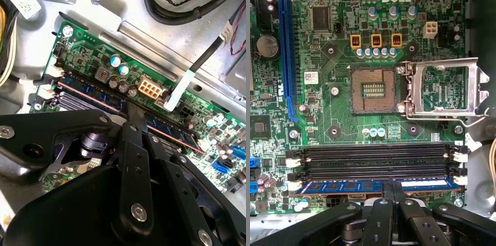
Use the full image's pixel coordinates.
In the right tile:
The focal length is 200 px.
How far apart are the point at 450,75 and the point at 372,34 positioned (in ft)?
0.269

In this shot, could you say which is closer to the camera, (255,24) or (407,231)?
(407,231)

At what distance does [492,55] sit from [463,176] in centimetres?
10.4

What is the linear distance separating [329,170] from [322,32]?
0.130m

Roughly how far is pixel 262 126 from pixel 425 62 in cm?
16.4

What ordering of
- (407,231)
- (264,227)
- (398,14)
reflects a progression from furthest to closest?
(264,227) > (398,14) > (407,231)

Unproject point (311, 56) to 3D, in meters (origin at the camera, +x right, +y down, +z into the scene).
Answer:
(-0.058, -0.062, 0.190)

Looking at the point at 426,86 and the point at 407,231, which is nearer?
the point at 407,231

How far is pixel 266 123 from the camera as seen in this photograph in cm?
19.5

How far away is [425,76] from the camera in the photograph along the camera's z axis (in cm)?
18.9

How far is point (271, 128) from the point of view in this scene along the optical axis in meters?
0.196

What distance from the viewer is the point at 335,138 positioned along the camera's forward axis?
195mm

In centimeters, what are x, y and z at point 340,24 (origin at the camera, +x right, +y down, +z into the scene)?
(-2.9, -8.7, 17.9)

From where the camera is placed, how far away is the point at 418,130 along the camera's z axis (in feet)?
0.630

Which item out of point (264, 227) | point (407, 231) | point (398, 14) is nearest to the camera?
point (407, 231)

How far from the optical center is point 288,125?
195 millimetres

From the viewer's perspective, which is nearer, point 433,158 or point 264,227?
point 433,158

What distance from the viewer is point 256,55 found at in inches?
7.35

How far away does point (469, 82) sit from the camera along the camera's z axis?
166mm

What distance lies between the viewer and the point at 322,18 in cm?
18.7

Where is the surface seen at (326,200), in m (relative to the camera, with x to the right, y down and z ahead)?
(-0.043, 0.071, 0.187)

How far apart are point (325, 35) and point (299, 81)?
4.9 centimetres

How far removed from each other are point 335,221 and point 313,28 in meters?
0.167
